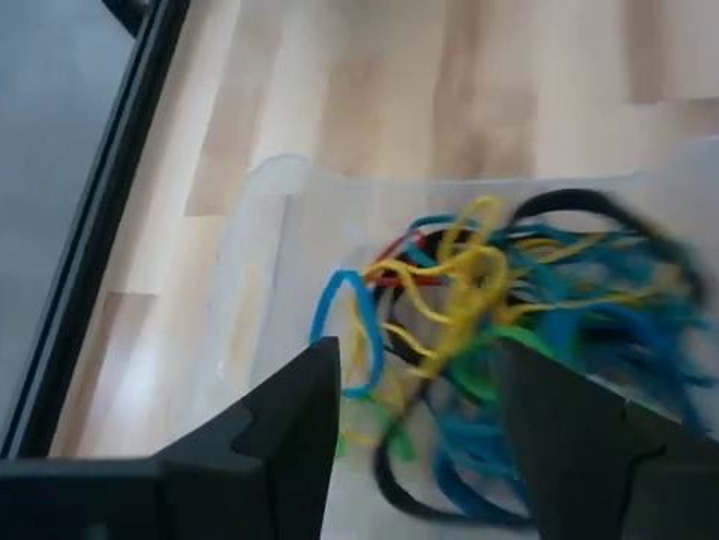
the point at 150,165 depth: 350 mm
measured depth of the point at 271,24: 356 mm
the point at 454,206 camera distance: 260 mm
